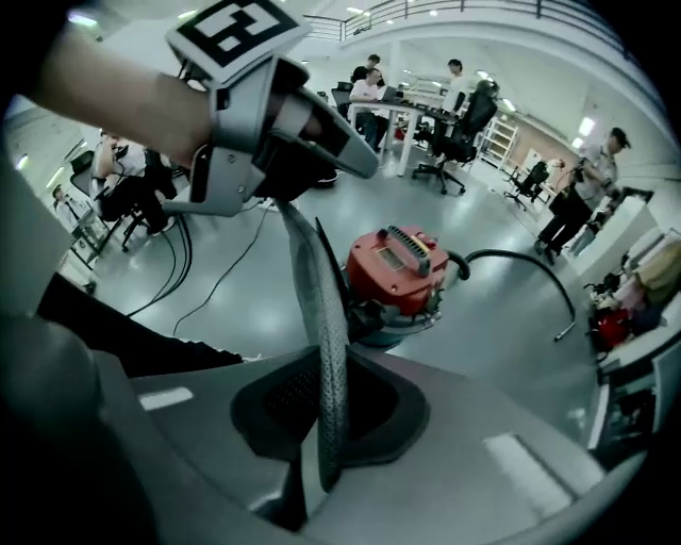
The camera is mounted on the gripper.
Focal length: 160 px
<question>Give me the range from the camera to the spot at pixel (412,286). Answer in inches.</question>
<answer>around 11.1 inches</answer>
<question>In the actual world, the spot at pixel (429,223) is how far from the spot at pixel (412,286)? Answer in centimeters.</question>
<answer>around 99.1 centimeters</answer>
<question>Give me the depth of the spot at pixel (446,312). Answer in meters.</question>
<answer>around 0.664 meters</answer>
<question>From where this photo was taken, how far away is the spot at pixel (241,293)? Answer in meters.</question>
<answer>around 0.720 meters</answer>
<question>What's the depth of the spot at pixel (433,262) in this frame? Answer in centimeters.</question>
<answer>around 33.2 centimeters</answer>
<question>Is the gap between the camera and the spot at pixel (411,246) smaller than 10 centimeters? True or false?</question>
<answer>false</answer>
